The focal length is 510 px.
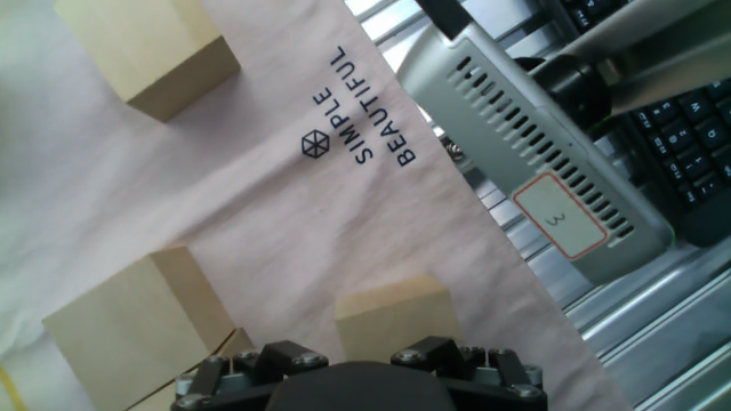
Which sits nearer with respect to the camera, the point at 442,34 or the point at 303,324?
the point at 442,34

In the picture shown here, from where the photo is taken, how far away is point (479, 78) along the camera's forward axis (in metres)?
0.13

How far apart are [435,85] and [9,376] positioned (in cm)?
31.0

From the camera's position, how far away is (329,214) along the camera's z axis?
315 millimetres

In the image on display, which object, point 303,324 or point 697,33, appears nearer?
point 697,33

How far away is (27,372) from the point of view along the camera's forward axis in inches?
11.83

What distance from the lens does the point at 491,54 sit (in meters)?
0.13

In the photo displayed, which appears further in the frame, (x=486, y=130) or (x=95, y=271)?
(x=95, y=271)

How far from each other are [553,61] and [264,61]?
19.0 centimetres

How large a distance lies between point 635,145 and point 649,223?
0.691 feet

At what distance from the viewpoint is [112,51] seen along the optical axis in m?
0.25

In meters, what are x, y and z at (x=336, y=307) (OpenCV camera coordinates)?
(-0.018, 0.060, 0.288)

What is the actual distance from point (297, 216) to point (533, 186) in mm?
198

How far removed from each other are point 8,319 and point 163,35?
0.19 meters

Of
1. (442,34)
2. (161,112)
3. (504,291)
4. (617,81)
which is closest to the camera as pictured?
(442,34)

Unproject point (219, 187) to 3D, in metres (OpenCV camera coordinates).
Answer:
(-0.090, -0.008, 0.311)

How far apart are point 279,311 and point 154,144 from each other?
0.12 meters

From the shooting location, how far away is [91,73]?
30.8cm

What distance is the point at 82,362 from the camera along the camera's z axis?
247mm

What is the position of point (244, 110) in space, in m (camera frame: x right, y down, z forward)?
(-0.075, -0.055, 0.313)

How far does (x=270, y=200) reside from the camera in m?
0.31

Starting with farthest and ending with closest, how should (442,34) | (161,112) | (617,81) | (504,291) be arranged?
(504,291) → (161,112) → (617,81) → (442,34)

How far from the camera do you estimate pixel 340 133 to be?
31.2 cm
